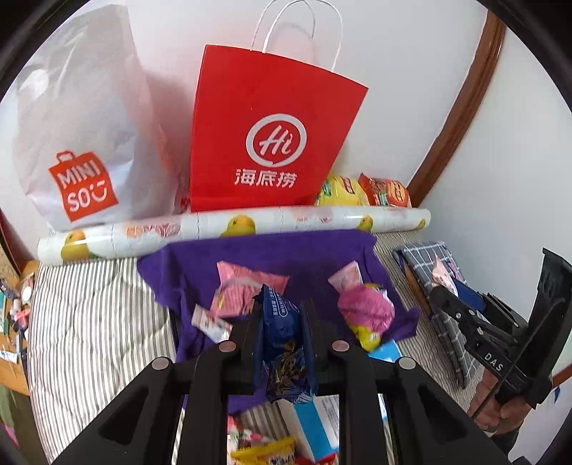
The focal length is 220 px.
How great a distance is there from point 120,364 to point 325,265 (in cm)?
33.5

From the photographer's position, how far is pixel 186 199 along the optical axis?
358 millimetres

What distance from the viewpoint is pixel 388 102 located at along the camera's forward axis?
391mm

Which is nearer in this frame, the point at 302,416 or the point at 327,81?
the point at 302,416

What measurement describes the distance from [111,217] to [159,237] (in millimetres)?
79

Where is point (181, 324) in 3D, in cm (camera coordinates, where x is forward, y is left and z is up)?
(21.4, 11.1, -8.4)

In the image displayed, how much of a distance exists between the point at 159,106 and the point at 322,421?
481 millimetres

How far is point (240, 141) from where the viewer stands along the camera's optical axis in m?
0.259

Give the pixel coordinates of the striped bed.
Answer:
[89,322]

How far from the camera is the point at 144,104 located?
18.2 centimetres

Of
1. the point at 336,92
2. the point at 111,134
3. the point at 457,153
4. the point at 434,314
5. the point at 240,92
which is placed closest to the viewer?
the point at 111,134

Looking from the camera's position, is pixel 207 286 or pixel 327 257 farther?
pixel 327 257

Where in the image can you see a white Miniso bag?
[79, 136]

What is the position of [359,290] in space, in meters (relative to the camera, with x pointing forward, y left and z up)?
(0.276, -0.103, -0.056)

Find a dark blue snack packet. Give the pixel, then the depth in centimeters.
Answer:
(286, 343), 9.6 centimeters

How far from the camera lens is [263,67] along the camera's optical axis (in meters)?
0.184

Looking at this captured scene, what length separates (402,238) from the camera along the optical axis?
1.663ft

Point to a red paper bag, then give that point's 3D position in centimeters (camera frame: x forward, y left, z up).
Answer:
(268,136), at (26.4, 1.8, 14.8)

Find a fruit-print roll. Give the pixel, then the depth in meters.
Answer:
(236,225), 0.296 meters

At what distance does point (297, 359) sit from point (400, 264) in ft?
1.349

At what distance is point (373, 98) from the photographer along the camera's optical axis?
37.6cm

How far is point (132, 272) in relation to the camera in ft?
0.842

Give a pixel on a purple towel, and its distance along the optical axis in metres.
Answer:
[272, 254], 0.334 metres
